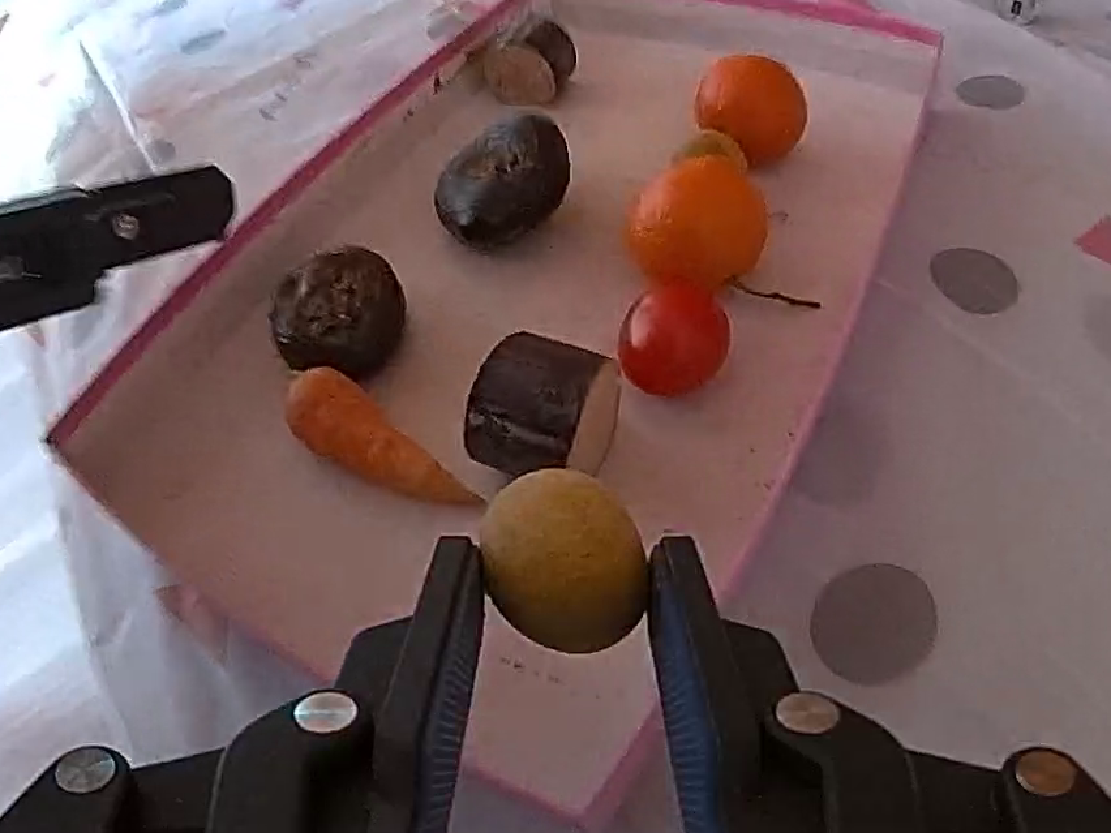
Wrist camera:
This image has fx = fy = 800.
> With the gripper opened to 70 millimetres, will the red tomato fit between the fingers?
yes
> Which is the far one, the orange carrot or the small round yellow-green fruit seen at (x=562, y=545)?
the orange carrot
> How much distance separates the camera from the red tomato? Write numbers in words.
two hundred four millimetres
